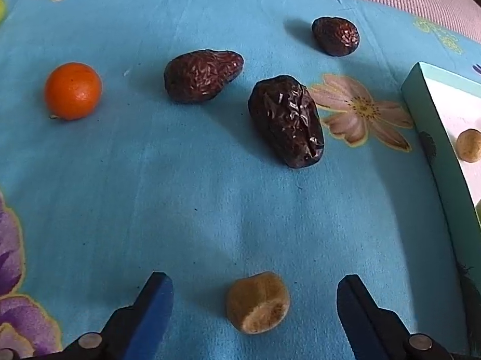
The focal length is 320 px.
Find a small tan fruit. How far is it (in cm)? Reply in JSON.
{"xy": [257, 309], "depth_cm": 11.4}
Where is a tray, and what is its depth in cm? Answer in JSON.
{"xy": [444, 170], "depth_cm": 17.3}
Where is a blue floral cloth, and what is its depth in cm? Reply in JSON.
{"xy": [154, 191], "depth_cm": 14.8}
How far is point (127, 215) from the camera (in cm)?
13.9
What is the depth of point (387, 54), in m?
0.26
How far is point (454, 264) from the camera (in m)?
0.16
